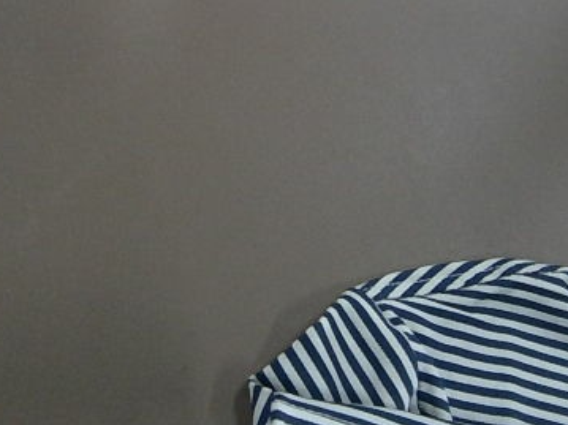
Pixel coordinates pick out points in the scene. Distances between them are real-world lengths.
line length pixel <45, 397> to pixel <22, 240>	5.3 cm
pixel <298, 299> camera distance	26.4 cm
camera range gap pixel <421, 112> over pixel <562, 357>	4.3 cm
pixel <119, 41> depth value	29.7 cm
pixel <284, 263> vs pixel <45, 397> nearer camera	pixel <45, 397>
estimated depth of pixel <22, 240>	24.9 cm
